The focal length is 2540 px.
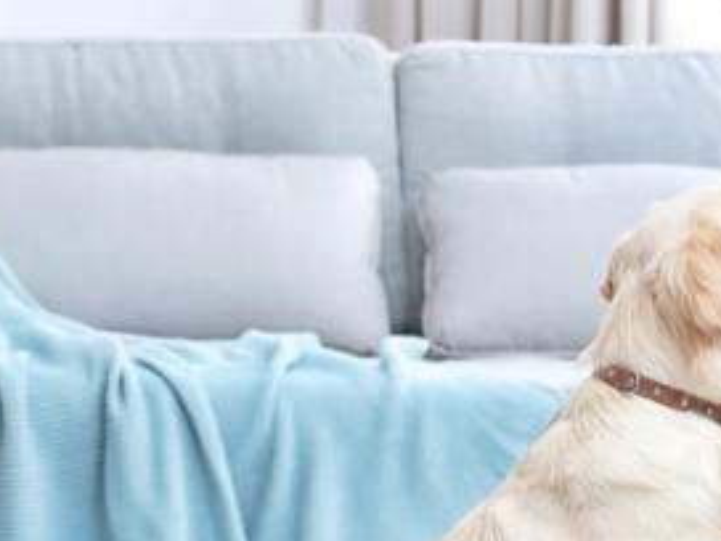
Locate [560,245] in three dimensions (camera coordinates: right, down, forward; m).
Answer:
(0.33, -0.04, 4.19)

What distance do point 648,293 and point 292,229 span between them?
1.94m

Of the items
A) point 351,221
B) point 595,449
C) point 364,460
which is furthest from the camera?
point 351,221

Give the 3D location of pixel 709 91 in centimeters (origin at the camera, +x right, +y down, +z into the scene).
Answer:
(62, -32, 449)

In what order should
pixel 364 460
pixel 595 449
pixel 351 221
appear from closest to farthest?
pixel 595 449 < pixel 364 460 < pixel 351 221

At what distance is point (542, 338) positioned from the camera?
13.6ft

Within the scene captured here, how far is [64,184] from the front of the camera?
4.26 meters

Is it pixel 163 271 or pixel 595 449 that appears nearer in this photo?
pixel 595 449

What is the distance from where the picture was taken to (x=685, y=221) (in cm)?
236

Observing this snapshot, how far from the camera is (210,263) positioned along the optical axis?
4.22m

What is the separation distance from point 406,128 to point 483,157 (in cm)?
16

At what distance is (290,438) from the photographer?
11.9ft

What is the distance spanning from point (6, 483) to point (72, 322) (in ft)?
1.73

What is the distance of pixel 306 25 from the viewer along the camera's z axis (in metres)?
5.41

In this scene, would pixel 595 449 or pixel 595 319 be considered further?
pixel 595 319

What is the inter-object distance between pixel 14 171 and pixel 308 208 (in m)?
0.49

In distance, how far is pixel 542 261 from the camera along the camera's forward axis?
4.19 meters

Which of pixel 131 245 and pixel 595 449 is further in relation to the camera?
pixel 131 245

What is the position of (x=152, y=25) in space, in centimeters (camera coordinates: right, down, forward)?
(-43, -50, 525)

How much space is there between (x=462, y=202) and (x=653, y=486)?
2.00m

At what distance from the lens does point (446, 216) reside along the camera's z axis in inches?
170

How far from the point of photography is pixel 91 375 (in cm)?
365

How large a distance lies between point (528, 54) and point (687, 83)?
0.97 ft
